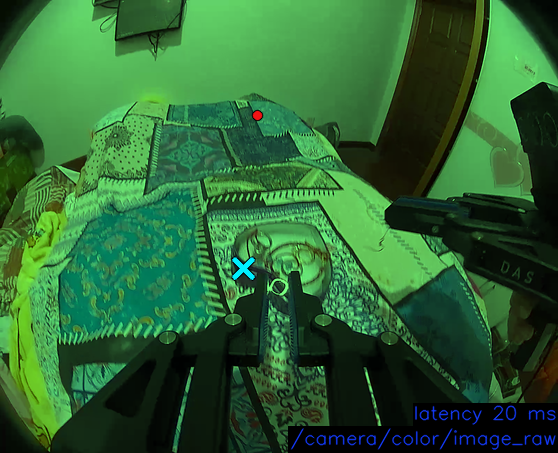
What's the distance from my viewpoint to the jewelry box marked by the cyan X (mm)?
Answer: about 187 mm
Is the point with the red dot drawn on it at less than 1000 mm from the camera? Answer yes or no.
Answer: yes
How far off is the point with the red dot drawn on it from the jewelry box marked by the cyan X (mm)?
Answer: about 631 mm
